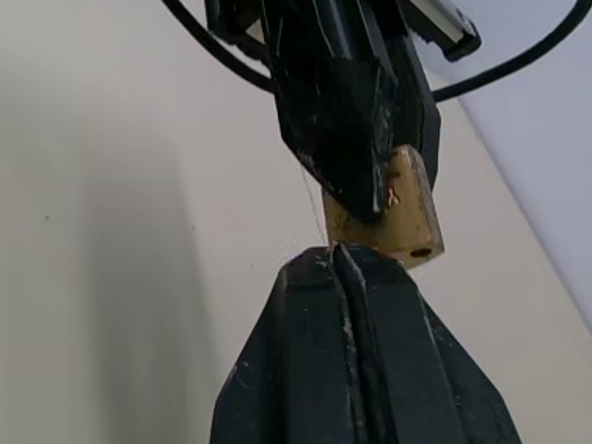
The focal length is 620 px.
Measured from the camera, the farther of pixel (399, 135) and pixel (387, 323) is pixel (399, 135).
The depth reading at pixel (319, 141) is 13 centimetres.
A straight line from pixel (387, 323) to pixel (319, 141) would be 7 centimetres long.
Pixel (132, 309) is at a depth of 30 centimetres.
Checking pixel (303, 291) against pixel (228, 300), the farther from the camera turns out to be pixel (228, 300).
